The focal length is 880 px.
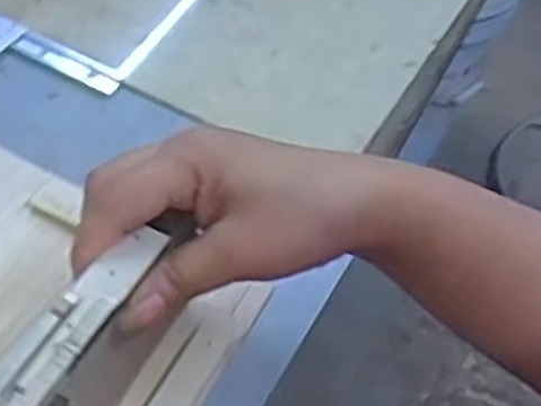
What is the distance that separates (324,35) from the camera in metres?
0.624

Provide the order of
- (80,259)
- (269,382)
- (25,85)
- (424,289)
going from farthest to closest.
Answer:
(25,85) → (269,382) → (424,289) → (80,259)

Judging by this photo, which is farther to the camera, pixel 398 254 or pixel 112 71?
pixel 112 71

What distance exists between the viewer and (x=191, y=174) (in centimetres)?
31.9

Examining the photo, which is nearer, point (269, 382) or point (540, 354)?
point (540, 354)

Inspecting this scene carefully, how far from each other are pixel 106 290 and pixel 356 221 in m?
0.094

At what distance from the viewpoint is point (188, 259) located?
0.325m

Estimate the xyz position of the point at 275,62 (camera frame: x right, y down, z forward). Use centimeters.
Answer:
(0.3, -9.4, 58.7)

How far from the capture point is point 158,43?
0.586 m

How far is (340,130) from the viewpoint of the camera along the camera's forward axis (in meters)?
0.560

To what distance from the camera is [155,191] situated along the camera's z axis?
0.318 m

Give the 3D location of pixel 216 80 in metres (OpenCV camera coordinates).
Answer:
(-0.035, -0.080, 0.569)

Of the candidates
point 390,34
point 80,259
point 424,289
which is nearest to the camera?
point 80,259

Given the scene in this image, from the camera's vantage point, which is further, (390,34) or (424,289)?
(390,34)

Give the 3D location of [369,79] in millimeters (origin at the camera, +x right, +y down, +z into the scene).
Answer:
(66, -83, 595)

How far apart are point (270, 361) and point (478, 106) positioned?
52.12 inches

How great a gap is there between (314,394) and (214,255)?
89.0cm

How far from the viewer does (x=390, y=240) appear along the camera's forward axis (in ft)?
1.095

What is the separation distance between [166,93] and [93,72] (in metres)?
0.049

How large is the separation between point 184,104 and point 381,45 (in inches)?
6.20

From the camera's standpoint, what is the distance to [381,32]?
0.632 metres

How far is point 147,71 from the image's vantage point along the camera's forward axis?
0.566 metres

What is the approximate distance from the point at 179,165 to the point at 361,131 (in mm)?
258
